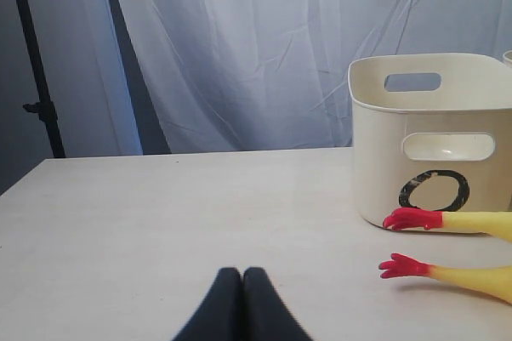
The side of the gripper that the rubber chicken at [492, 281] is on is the right.
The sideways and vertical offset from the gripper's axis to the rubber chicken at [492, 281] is 8.2 inches to the right and 4.9 inches down.
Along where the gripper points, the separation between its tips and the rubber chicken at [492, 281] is 7.8 inches.
